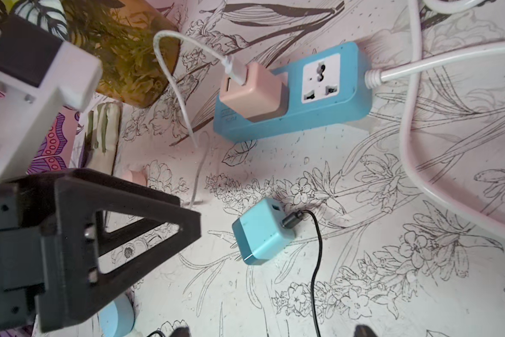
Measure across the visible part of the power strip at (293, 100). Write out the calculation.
Actual size: about 5.6 cm
Edge pixels: (281, 67), (304, 129)
Size in pixels = sqrt((304 - 281)^2 + (129 - 67)^2) = 66 px
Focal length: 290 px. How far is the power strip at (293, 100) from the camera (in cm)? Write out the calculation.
Depth = focal length * actual size / size in pixels = 290 * 5.6 / 66 = 24.6 cm
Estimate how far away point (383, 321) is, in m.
0.200
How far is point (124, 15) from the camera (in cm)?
39.1
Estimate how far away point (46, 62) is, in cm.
15.6
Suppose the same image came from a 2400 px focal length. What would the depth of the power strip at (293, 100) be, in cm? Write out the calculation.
Depth = focal length * actual size / size in pixels = 2400 * 5.6 / 66 = 203.6 cm
